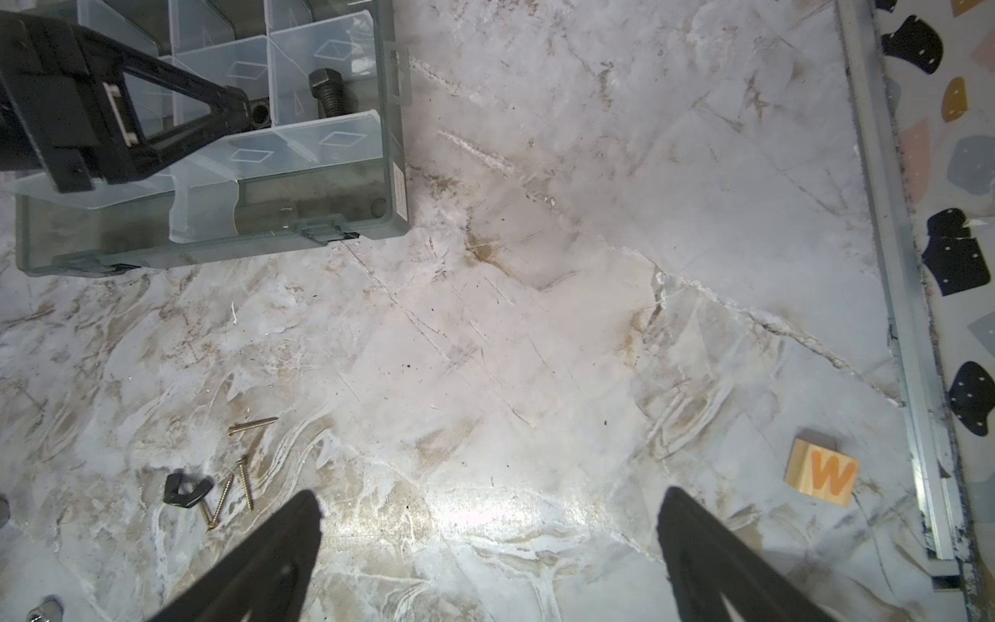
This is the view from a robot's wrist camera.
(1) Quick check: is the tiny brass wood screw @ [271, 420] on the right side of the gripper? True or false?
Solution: False.
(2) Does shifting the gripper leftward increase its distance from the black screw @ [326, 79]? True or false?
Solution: False.
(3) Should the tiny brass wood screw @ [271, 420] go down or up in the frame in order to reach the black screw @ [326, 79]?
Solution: up
